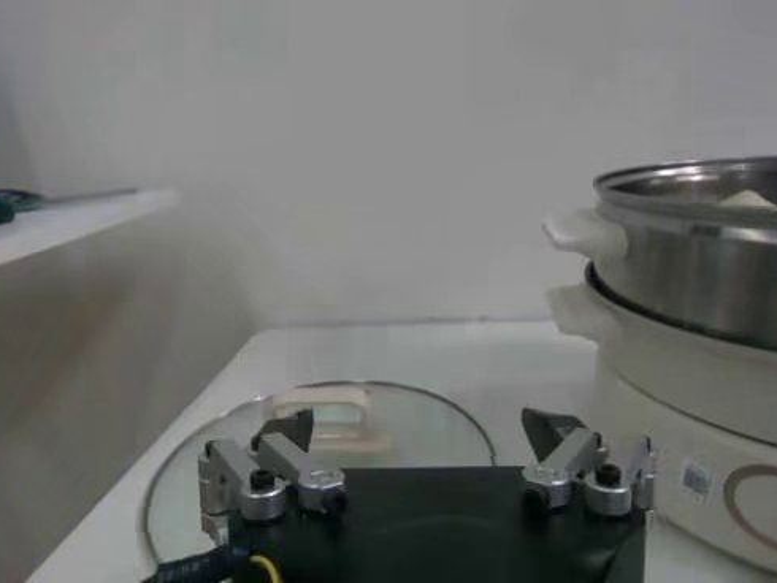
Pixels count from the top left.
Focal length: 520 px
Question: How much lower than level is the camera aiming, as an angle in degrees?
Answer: 19 degrees.

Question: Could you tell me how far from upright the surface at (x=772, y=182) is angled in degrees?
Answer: 29 degrees.

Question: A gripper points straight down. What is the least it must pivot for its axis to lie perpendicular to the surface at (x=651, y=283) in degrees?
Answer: 88 degrees.

